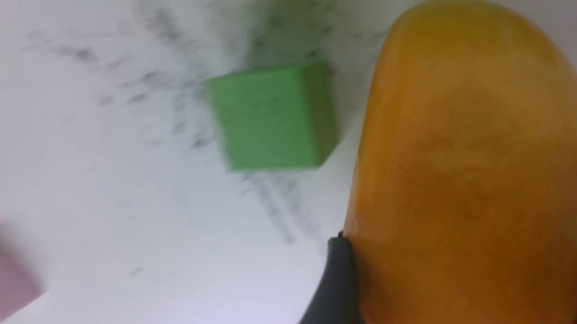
the green foam cube @ x=274, y=116 to the point at x=309, y=247 straight line: 3 in.
the point at x=66, y=241 camera range: 10 in.
estimated depth of the green foam cube @ x=274, y=116: 5 in.
the point at x=309, y=247-the point at x=61, y=218 closer to camera: The point at x=309, y=247.
farther target (the point at x=57, y=200, the point at x=287, y=254): The point at x=57, y=200.
the point at x=149, y=51 camera distance: 7 in.
